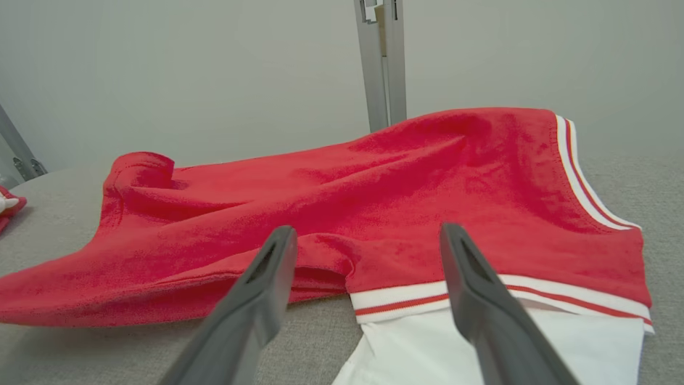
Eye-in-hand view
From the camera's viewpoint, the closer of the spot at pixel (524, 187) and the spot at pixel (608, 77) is the spot at pixel (524, 187).
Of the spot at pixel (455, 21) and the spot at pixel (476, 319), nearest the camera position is the spot at pixel (476, 319).
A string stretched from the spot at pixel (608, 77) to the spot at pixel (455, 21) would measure 26.6 cm.
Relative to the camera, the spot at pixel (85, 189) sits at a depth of 45.0 cm.
